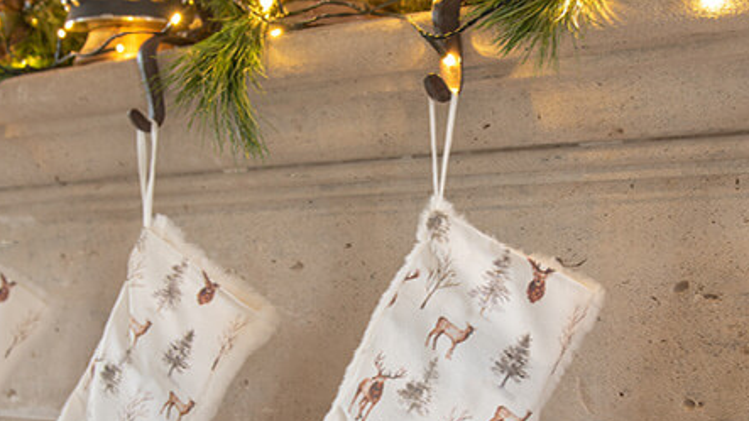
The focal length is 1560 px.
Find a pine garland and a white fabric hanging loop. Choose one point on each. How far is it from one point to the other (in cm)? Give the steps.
Pine garland: at (225, 71), depth ≈ 169.9 cm
White fabric hanging loop: at (447, 144), depth ≈ 163.3 cm
Offset across the image ≈ 25.1 cm
Depth offset = 169.9 - 163.3 = 6.6 cm
Distance = √(offset across the image² + depth offset²) = √(25.1² + 6.6²) = 26.0 cm
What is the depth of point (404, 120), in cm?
169.5
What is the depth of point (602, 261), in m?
1.637
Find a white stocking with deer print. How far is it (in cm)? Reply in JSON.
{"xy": [154, 411], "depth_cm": 176.4}
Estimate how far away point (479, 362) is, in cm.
159.0
